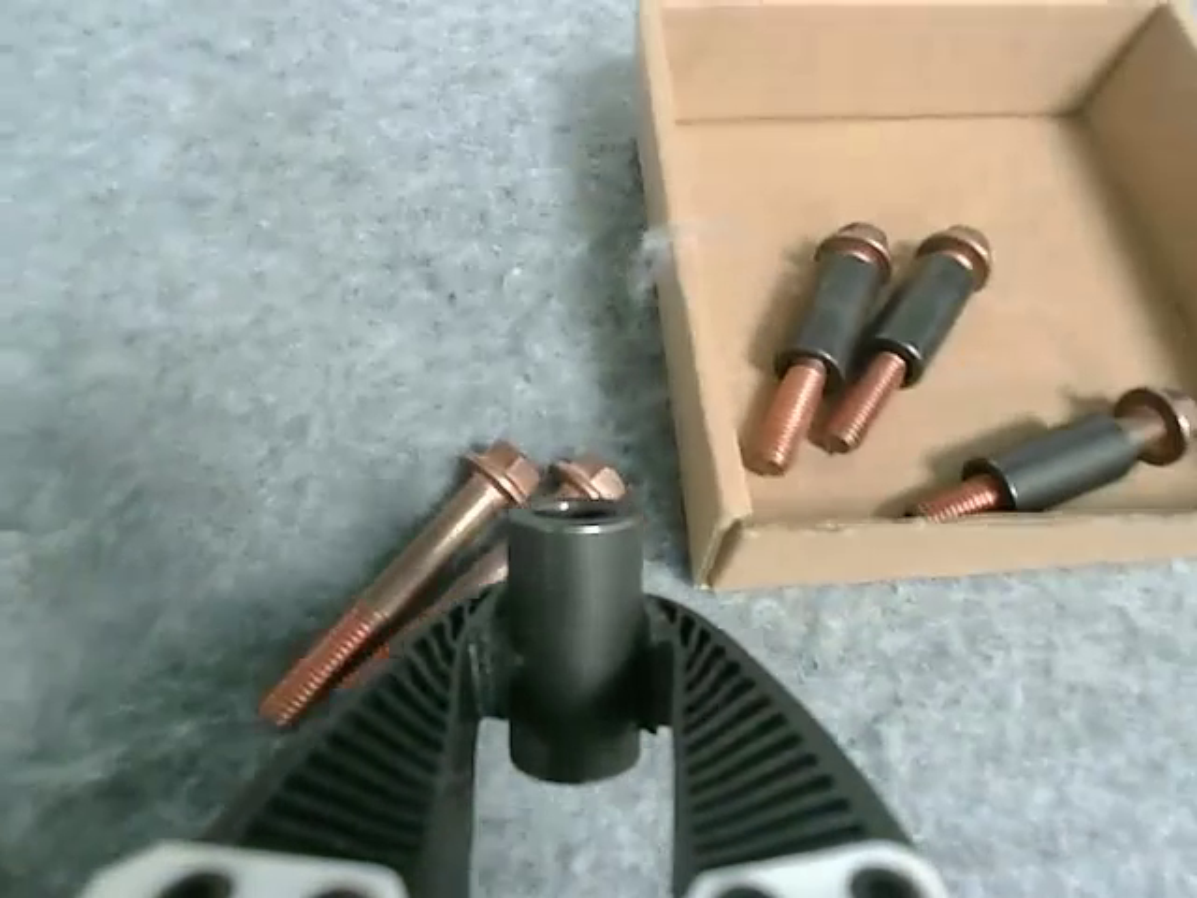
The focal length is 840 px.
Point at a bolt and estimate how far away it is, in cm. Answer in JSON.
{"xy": [954, 266], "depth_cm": 21.5}
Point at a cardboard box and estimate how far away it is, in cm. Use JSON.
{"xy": [1033, 122], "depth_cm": 26.3}
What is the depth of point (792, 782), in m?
0.084
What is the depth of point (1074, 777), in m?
0.172
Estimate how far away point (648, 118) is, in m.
0.212
